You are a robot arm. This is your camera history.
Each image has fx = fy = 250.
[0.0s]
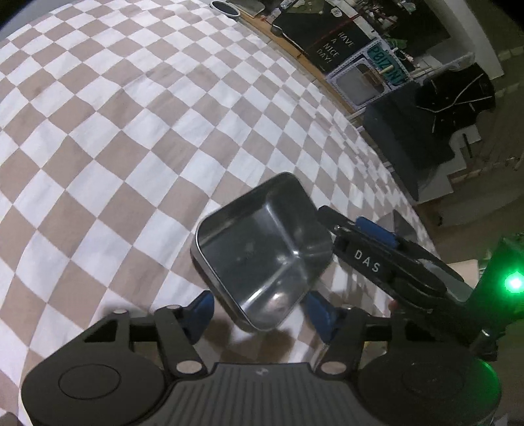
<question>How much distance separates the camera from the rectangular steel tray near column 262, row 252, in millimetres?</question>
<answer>253 millimeters</answer>
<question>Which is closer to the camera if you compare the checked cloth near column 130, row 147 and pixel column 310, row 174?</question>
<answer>the checked cloth near column 130, row 147</answer>
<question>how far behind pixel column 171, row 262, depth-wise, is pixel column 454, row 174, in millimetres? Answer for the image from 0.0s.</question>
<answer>1521 millimeters</answer>
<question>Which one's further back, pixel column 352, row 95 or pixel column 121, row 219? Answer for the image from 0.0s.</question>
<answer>pixel column 352, row 95</answer>
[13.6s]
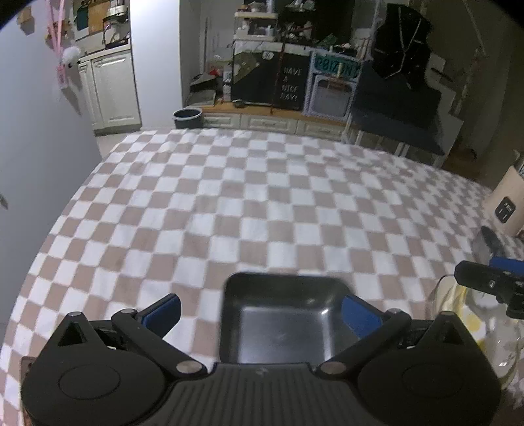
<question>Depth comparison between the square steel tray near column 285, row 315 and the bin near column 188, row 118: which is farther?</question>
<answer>the bin</answer>
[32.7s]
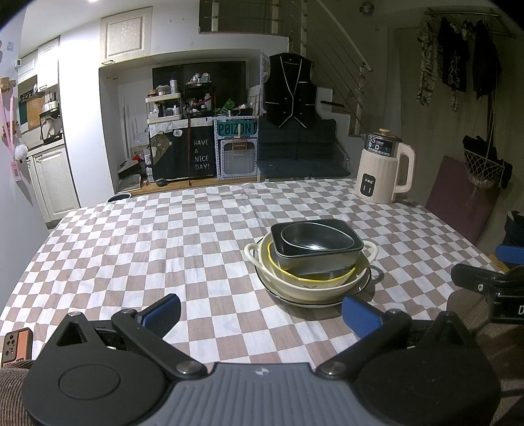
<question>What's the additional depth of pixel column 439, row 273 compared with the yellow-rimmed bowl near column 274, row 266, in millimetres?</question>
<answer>68 millimeters</answer>
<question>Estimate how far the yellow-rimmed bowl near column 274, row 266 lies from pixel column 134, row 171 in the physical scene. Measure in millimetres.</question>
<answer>2356 millimeters</answer>
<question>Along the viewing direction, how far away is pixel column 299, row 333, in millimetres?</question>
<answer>330 millimeters</answer>
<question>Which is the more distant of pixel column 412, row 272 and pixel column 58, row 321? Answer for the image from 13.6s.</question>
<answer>pixel column 412, row 272</answer>
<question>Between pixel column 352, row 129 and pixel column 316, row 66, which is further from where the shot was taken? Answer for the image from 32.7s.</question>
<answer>pixel column 352, row 129</answer>
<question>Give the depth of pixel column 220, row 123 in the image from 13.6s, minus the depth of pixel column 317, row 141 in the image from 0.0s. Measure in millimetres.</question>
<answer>1538 millimeters</answer>
